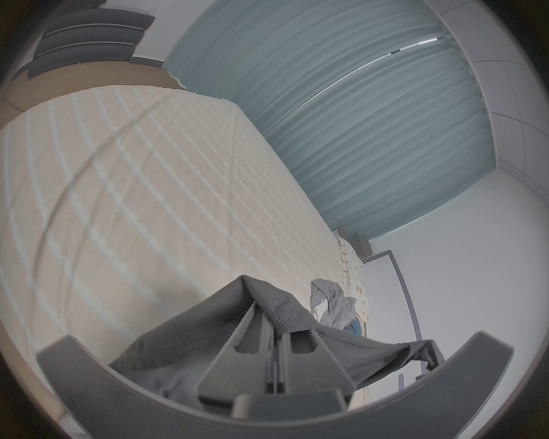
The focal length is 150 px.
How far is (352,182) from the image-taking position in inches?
53.75

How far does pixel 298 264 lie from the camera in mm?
622

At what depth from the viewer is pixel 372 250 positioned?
5.060 ft

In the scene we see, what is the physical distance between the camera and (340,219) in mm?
1630

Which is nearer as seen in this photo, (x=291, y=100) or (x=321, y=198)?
(x=291, y=100)

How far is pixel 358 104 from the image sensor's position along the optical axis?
970 millimetres

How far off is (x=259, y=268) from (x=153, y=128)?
0.534 metres

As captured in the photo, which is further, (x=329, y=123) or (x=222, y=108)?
(x=329, y=123)

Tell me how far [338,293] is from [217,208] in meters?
0.621

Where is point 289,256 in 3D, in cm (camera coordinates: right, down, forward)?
(6.6, 15.4, 59.7)

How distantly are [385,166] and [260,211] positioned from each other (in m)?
1.385

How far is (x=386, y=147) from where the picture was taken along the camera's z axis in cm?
109.1

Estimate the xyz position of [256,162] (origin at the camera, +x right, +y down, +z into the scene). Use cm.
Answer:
(-8.9, -30.0, 75.3)

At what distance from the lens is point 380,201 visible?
1.397 meters

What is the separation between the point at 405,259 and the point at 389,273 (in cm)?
23.5

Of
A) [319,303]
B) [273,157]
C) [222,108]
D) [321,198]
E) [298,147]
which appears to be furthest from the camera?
[321,198]

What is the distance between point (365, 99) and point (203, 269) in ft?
5.274

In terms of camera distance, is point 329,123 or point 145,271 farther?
point 329,123

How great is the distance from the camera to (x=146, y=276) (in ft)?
0.665

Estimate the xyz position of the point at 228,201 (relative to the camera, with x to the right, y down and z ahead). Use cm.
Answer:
(-14.4, -5.7, 45.9)

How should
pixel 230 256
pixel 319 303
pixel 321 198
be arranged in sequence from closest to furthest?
1. pixel 230 256
2. pixel 319 303
3. pixel 321 198

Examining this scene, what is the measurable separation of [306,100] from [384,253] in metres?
1.710

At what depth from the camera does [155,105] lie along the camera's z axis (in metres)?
0.343
